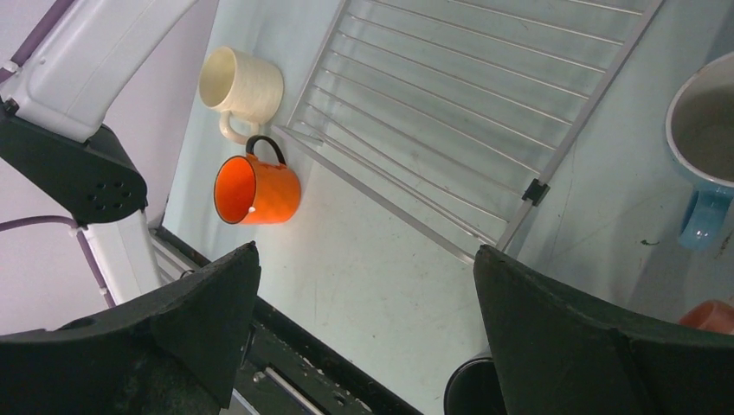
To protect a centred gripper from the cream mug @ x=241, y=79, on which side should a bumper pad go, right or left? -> left
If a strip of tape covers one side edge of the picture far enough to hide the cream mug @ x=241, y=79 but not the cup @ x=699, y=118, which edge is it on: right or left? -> left
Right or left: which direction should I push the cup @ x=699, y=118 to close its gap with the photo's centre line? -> left
